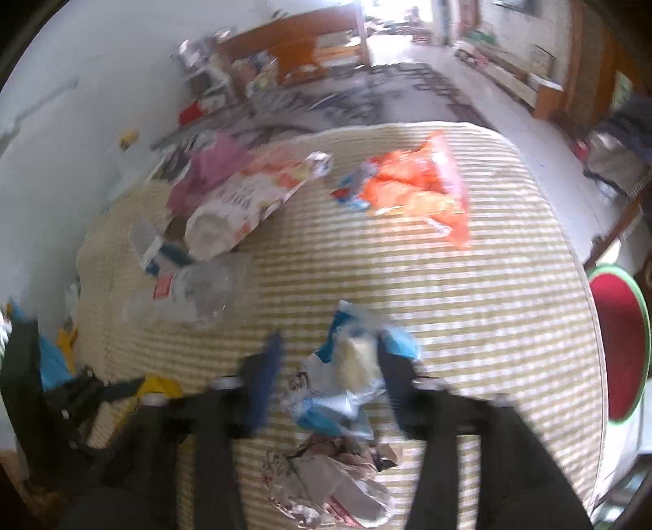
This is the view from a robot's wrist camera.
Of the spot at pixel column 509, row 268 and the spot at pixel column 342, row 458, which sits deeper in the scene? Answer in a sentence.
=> Between the spot at pixel column 509, row 268 and the spot at pixel column 342, row 458, the greater distance from the camera belongs to the spot at pixel column 509, row 268.
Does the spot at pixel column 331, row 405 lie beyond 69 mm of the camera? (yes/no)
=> yes
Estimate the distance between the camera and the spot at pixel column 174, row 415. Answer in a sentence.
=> From the lens, the spot at pixel column 174, row 415 is about 63 mm away.
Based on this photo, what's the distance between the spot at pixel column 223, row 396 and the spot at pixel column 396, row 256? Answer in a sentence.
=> The estimated distance from the spot at pixel column 396, row 256 to the spot at pixel column 223, row 396 is 172 mm.
